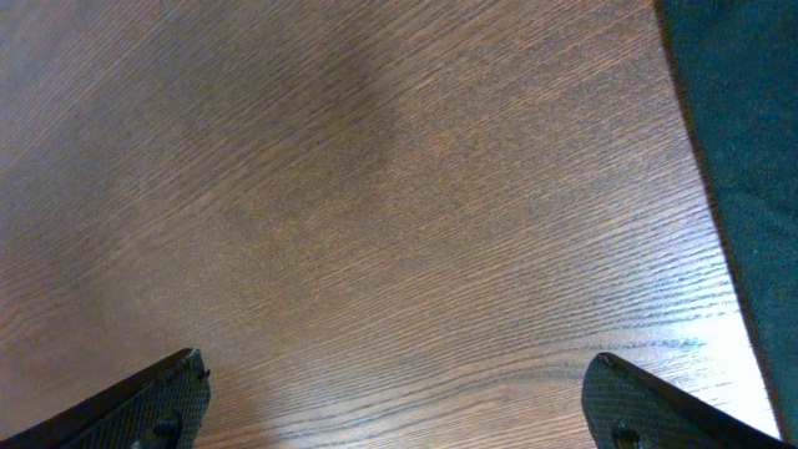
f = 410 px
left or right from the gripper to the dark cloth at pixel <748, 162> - right
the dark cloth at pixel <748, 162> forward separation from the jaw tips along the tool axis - 9.0 cm
